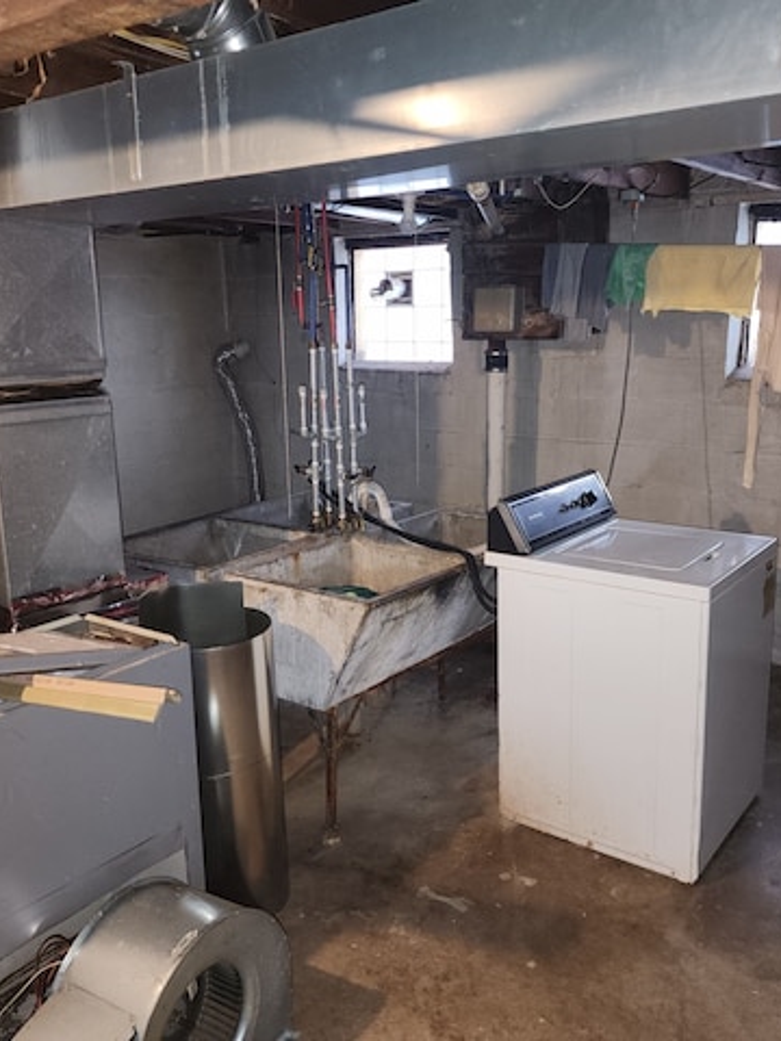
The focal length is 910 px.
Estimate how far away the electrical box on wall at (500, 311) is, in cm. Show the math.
Endpoints: (470, 311), (523, 311)
Physical size ≈ 24.9 cm
Size in pixels = 523 - 470 = 53 px
Distance = focal length · physical size / size in pixels = 910 · 24.9 / 53 = 427.5 cm
